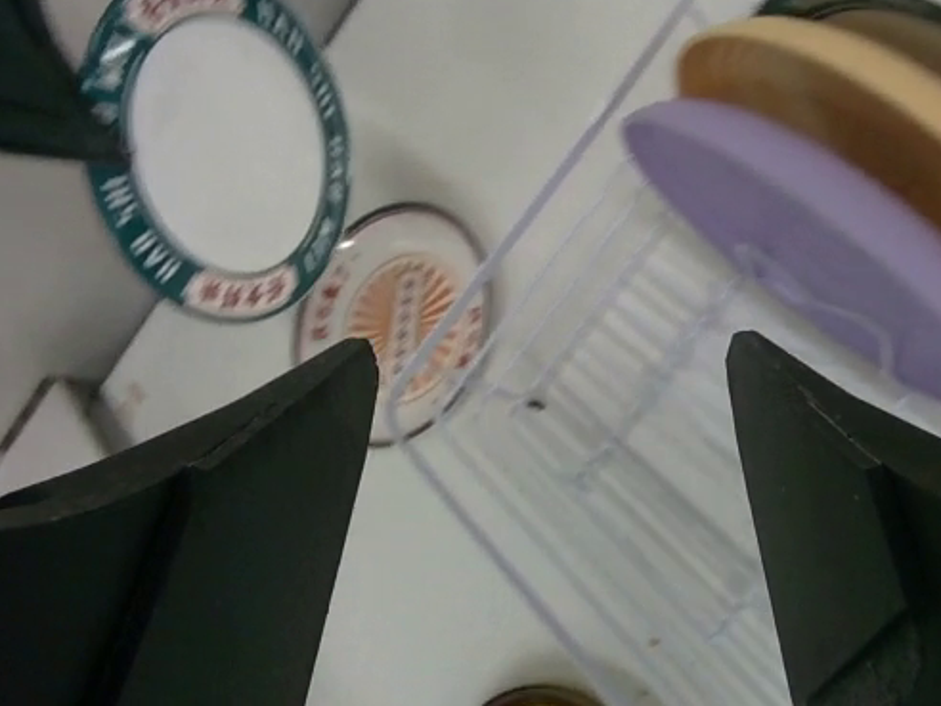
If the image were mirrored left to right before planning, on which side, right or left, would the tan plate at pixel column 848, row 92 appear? left
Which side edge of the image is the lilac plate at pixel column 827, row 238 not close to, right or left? left
